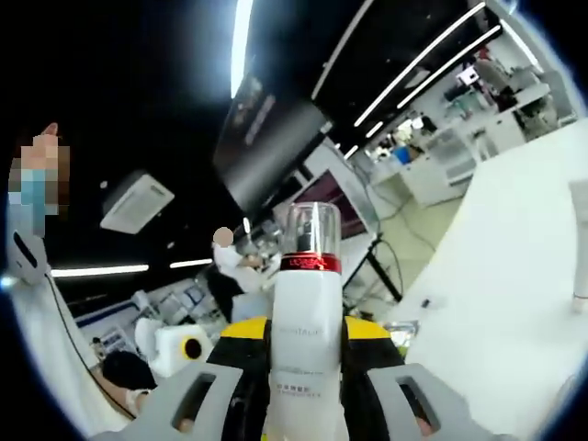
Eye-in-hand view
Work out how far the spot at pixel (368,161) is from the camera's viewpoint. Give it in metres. 4.489 m
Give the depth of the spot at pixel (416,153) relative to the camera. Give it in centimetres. 226.0 cm
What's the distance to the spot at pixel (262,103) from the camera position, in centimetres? 46.8 cm
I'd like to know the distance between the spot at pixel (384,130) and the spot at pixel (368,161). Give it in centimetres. 95.7 cm
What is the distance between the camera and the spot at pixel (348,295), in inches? 78.2 in
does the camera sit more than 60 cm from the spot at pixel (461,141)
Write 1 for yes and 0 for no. 1
